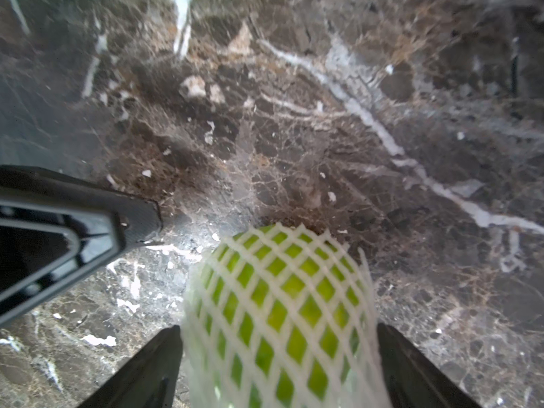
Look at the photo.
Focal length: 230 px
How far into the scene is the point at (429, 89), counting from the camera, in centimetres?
11.3 centimetres.
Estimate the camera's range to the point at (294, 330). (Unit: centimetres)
Depth: 6.8 centimetres.
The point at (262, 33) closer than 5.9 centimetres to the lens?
Nope
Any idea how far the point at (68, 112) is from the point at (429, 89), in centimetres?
Looks like 21.9 centimetres.
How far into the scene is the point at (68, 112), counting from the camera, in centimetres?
Close to 15.7 centimetres.
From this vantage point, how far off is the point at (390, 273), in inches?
I'd estimate 5.0 inches.
